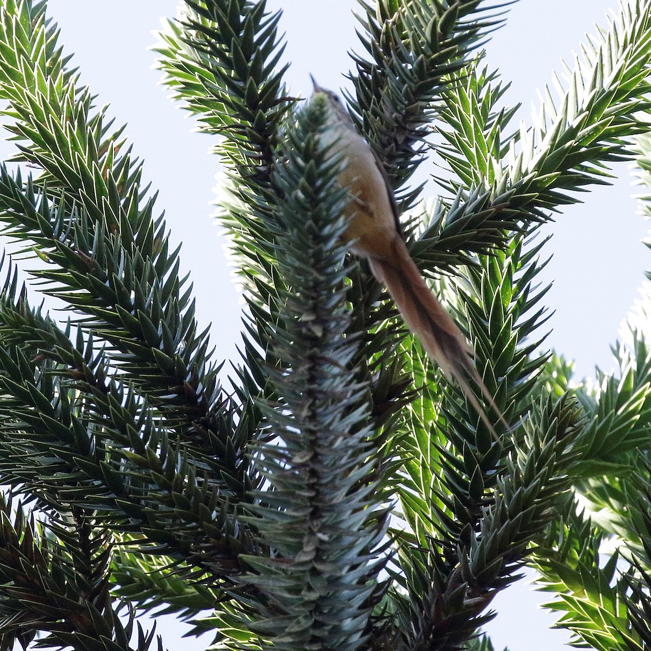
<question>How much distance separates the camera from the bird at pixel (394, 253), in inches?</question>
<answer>24.1</answer>
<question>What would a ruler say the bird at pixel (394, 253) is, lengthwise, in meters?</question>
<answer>0.185</answer>
